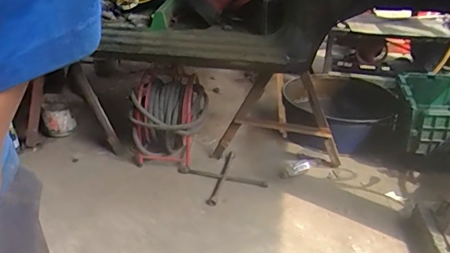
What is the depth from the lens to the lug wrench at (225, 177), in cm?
182.3
